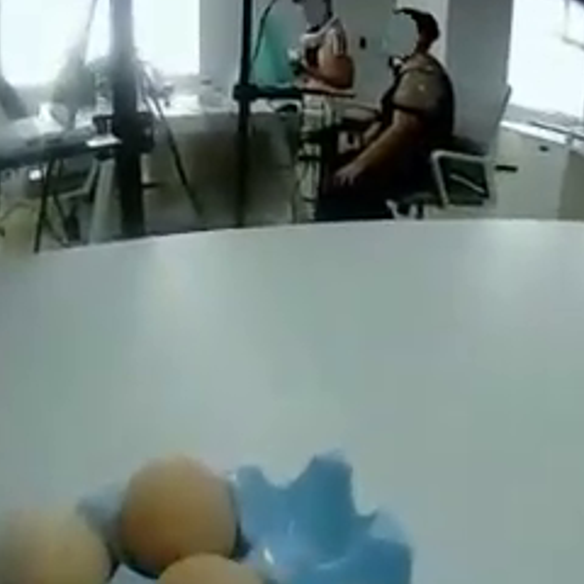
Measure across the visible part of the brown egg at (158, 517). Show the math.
Real size ≈ 4.0 cm
Endpoints: (119, 528), (229, 498)
Size in pixels = √((229 − 119)² + (528 − 498)²) = 114 px
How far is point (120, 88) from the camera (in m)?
0.612
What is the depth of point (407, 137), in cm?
176.5
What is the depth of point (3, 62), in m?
3.270
